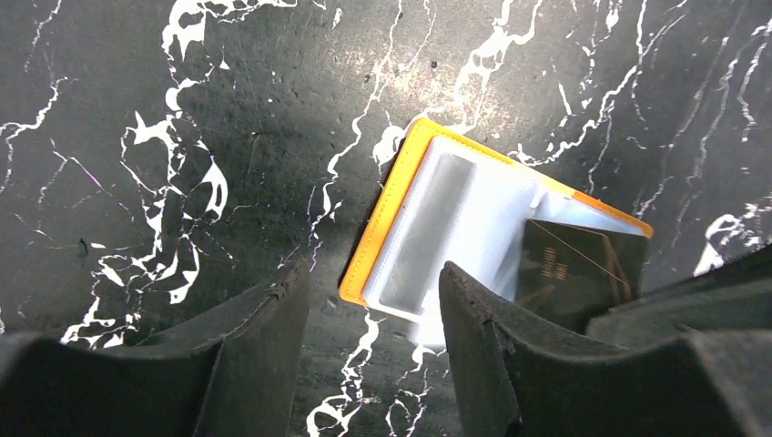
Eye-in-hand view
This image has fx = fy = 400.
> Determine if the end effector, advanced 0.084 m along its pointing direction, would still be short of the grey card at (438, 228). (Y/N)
N
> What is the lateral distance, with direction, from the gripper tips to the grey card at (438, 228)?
right by 3.5 cm
